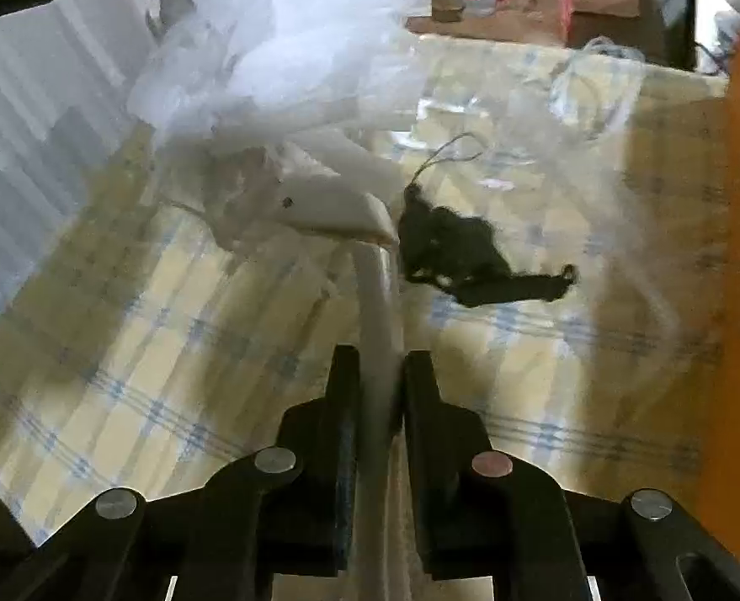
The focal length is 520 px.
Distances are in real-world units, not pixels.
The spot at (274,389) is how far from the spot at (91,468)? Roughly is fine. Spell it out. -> eleven centimetres
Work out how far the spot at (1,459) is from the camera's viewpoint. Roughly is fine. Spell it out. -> twenty-four centimetres
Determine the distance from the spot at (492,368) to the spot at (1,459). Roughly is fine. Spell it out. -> twenty-seven centimetres
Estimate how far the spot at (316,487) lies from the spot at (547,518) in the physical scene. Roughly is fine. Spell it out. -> four centimetres
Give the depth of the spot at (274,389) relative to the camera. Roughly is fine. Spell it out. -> twenty-two centimetres
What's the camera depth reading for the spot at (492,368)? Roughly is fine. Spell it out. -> twenty-one centimetres
